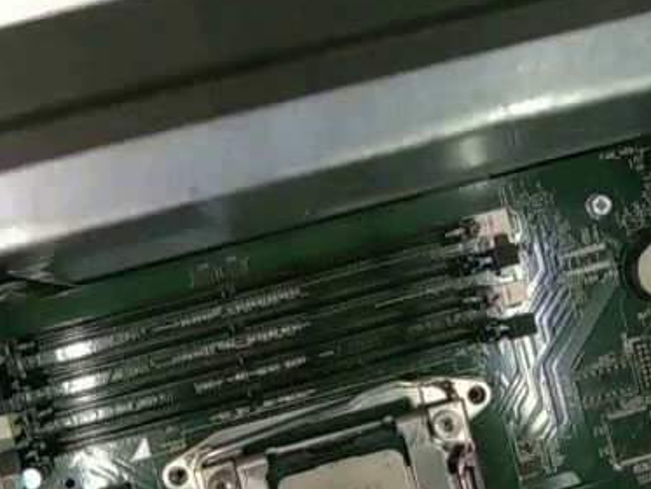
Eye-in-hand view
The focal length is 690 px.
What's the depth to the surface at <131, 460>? 20.2 cm
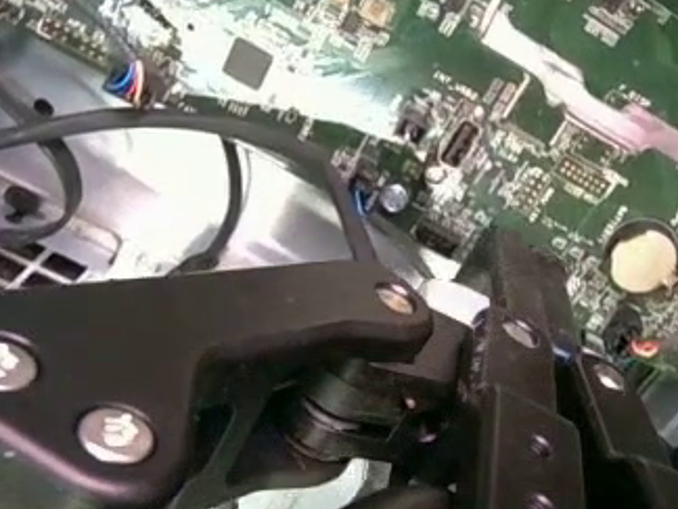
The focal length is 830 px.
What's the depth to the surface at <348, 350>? 10.8 cm
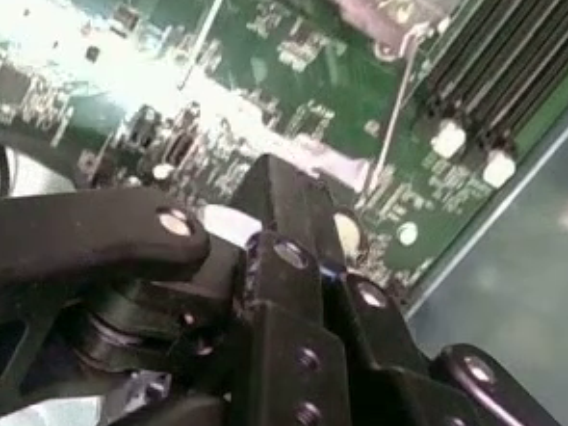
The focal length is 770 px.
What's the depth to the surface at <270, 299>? 11.1 cm
